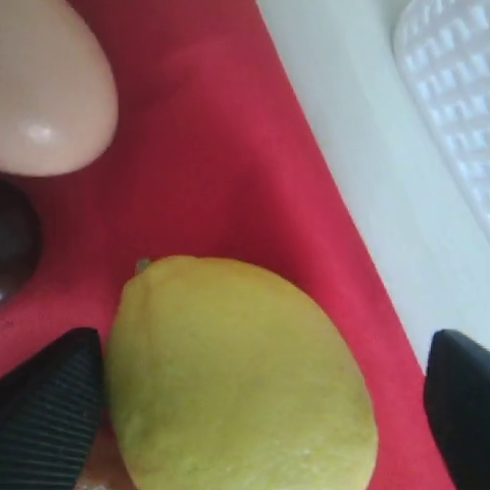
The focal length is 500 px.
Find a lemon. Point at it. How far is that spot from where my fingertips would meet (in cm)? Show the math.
Where the fingertips would meet: at (269, 365), depth ≈ 12.0 cm
Lemon: at (235, 378), depth ≈ 9.9 cm
Forward = object depth − fingertip depth = 9.9 − 12.0 = -2.1 cm
Right of the fingertips ≈ -0.7 cm
Down from the fingertips ≈ -0.4 cm
Straight-line distance = √(forward² + right² + down²) = √((-2.1)² + (-0.7)² + (-0.4)²) = 2.2 cm
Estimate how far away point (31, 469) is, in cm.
8.6
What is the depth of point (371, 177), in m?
0.154
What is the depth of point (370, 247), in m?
0.155
